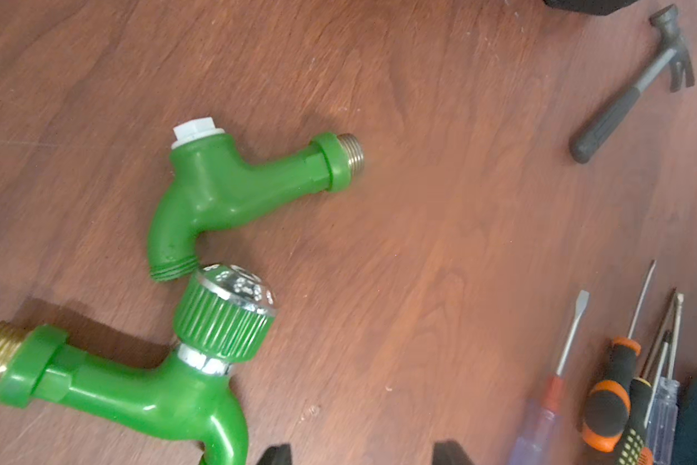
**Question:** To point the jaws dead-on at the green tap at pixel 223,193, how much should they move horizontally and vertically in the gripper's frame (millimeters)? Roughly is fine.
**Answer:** left 62; up 31

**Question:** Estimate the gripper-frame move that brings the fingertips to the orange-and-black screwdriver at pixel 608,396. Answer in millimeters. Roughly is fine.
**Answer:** right 178; down 135; forward 133

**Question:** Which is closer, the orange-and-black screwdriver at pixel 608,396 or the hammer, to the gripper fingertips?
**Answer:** orange-and-black screwdriver

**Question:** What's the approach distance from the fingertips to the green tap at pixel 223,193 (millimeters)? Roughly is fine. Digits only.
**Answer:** 89

